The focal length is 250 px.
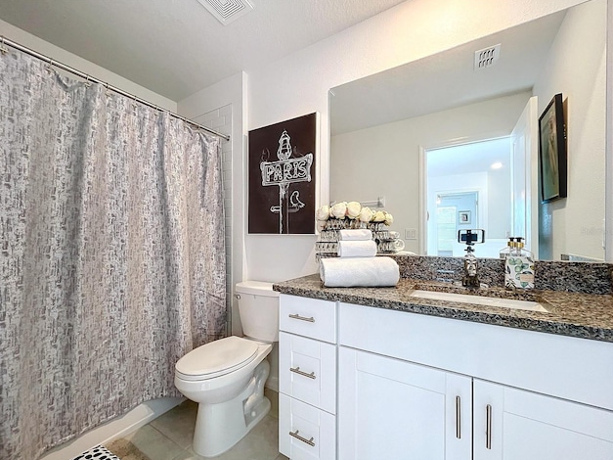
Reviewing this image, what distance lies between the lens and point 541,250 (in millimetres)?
1066

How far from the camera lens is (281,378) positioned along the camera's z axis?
1.15 metres

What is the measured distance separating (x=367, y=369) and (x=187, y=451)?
1083 mm

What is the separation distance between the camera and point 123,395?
4.38 feet

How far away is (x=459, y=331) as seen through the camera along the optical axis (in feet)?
2.59

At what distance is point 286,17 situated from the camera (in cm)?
142

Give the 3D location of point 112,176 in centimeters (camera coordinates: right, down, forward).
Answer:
(-101, -28, 132)

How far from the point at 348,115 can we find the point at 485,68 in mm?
672

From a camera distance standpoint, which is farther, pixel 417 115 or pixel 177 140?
pixel 177 140

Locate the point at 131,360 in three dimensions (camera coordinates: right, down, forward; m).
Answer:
(-0.95, 0.71, 1.37)

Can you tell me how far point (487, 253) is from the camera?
117 centimetres

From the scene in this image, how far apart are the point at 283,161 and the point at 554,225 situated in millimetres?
1412

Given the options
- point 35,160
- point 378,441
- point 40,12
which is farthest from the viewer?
point 40,12

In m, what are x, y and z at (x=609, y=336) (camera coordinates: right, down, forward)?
(0.73, 0.26, 0.61)

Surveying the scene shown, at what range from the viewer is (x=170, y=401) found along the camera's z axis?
63.3 inches

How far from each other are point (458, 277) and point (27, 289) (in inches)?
74.8

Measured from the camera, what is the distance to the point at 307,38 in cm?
157

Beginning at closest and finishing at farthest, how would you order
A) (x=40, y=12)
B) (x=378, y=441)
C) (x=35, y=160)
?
(x=378, y=441)
(x=35, y=160)
(x=40, y=12)

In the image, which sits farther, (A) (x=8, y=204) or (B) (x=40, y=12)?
(B) (x=40, y=12)

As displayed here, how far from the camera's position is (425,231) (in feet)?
4.29

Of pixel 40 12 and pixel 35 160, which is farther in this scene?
pixel 40 12

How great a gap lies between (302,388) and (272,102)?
1.74m

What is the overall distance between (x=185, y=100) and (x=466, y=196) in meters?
2.38
